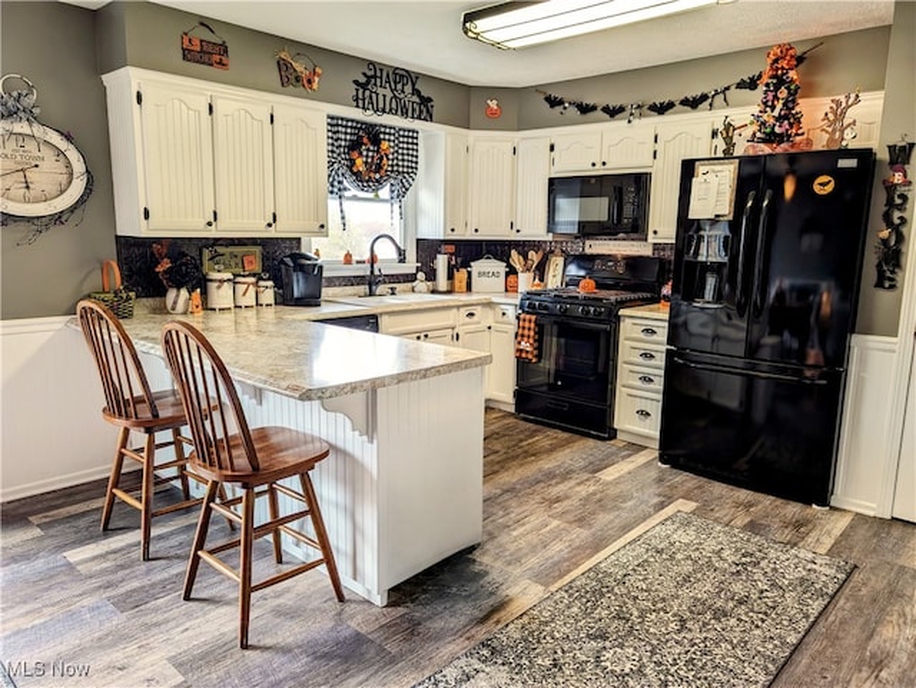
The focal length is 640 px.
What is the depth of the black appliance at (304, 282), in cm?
390.4
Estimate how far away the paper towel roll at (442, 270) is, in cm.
504.3
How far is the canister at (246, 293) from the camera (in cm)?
370.9
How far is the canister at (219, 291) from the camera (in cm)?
357.4
